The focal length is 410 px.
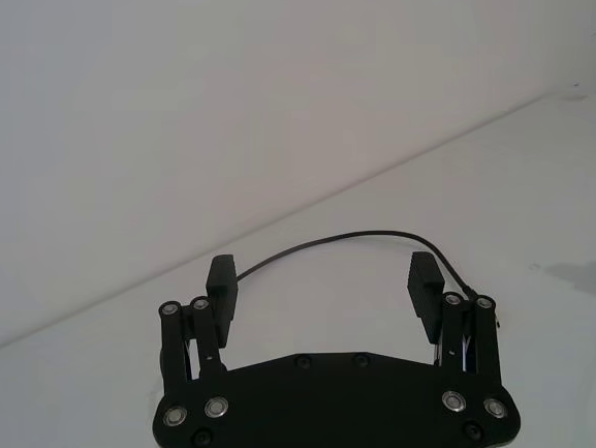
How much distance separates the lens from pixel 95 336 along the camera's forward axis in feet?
1.31

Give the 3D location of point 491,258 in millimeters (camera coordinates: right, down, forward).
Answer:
(172, 30, 356)

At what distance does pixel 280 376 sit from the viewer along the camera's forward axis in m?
0.11

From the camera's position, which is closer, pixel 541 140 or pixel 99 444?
pixel 99 444

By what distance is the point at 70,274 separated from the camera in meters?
0.41

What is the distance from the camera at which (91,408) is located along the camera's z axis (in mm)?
323

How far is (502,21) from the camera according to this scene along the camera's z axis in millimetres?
541

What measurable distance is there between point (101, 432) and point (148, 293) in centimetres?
16.6

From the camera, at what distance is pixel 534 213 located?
1.283 feet

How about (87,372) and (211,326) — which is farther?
(87,372)

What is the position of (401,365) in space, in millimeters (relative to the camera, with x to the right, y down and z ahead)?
(28, 39, 110)

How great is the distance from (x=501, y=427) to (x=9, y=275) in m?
0.43

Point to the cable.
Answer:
[377,233]

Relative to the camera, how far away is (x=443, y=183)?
0.49 meters

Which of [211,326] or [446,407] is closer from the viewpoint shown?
[446,407]

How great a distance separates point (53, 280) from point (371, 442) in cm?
40.4

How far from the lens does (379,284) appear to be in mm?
376

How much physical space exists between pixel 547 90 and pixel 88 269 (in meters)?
0.71
